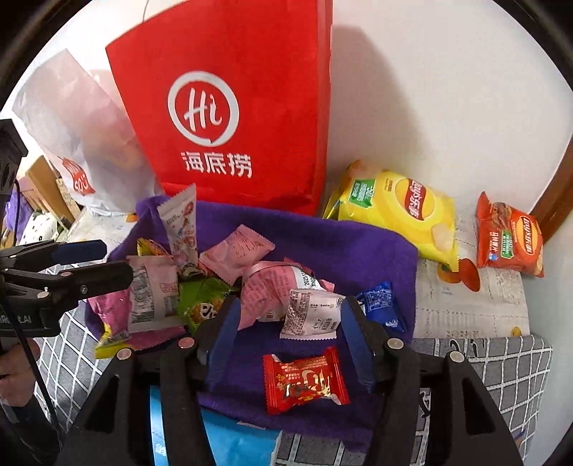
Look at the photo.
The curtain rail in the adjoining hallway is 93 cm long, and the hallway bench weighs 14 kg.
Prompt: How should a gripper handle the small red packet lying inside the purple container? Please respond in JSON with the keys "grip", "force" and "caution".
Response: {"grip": "pinch the packet across its opposite edges", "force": "gentle", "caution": "avoid crushing the contents or tearing the wrapper"}

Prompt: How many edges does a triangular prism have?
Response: Nine edges

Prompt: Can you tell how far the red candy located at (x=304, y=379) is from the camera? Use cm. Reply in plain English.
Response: Maybe 15.3 cm.

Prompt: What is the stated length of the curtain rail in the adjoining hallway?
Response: 93 cm

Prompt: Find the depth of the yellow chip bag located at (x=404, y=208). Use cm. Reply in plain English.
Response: Roughly 24.3 cm from the viewpoint.

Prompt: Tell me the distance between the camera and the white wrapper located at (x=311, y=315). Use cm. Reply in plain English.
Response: 16.3 cm or so.

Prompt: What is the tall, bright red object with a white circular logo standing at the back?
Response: A shopping bag

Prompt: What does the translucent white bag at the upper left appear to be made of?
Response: Thin plastic

